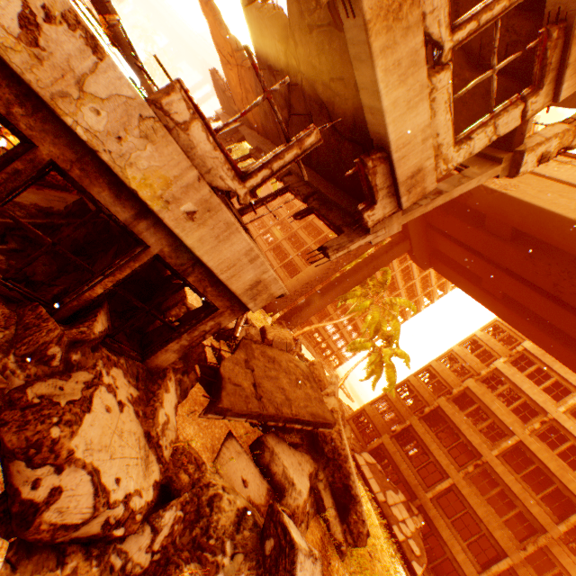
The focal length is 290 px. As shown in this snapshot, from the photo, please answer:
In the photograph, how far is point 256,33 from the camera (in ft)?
21.4

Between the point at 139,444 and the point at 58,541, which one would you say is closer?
the point at 58,541

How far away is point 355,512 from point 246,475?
4150mm

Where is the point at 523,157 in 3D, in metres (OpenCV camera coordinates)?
(4.49, -2.48, 5.49)

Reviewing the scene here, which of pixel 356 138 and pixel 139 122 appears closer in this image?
pixel 139 122

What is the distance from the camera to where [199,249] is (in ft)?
12.4

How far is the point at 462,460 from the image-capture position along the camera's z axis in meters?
34.2

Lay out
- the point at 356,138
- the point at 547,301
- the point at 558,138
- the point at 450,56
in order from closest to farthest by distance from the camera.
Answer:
the point at 450,56, the point at 356,138, the point at 558,138, the point at 547,301

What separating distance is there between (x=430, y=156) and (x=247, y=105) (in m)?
8.53

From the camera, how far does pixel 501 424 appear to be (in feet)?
75.8

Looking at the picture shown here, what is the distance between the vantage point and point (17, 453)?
2393mm

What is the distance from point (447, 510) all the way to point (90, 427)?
42556 mm

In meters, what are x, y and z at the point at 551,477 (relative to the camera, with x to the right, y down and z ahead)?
(18.51, 13.32, 20.25)

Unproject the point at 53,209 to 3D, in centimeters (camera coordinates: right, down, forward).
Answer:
(-388, -130, 477)

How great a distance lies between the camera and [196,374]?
6.75 meters

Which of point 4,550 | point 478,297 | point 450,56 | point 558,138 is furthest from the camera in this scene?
point 478,297

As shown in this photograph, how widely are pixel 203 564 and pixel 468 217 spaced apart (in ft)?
72.1

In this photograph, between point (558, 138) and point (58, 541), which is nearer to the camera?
point (58, 541)

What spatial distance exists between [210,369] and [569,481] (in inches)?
1058

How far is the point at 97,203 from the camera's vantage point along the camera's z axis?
3.20m

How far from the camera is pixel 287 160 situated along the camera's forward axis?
3.65 meters

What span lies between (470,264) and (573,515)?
1750 centimetres

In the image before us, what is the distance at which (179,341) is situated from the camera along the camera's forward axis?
15.6 ft
